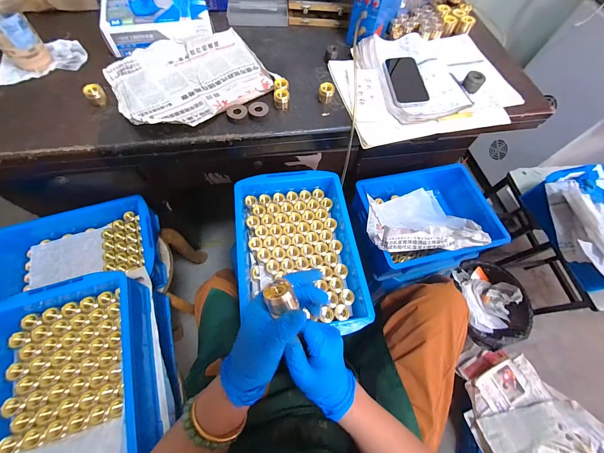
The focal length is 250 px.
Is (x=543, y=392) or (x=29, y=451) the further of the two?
(x=543, y=392)

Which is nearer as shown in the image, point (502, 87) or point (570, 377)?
point (502, 87)

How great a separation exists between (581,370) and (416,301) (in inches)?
45.70

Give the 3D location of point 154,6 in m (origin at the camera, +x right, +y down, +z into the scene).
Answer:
(-0.309, -0.460, 0.533)

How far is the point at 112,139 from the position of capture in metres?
0.467

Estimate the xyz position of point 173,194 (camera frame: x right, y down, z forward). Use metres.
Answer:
(-0.384, -0.096, 0.762)

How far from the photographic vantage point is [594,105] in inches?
34.71

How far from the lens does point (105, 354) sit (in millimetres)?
475

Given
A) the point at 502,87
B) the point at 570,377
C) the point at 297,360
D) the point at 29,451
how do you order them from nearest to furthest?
the point at 297,360 → the point at 29,451 → the point at 502,87 → the point at 570,377

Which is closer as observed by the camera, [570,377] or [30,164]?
[30,164]

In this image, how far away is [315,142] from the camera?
0.547m

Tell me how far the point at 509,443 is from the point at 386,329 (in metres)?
0.673

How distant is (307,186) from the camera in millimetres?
642

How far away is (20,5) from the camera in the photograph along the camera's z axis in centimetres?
58.0

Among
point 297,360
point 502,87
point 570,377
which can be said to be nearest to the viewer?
point 297,360

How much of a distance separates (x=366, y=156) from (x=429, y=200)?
0.249 metres

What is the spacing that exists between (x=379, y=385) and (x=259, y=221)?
1.343 ft

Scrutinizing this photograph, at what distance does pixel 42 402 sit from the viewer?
43.0 cm

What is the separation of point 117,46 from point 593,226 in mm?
1200

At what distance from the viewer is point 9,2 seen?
46.9cm

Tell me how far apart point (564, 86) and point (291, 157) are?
1.105m

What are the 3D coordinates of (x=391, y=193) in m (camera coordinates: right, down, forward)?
(0.278, -0.104, 0.790)

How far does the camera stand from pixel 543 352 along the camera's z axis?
1108mm
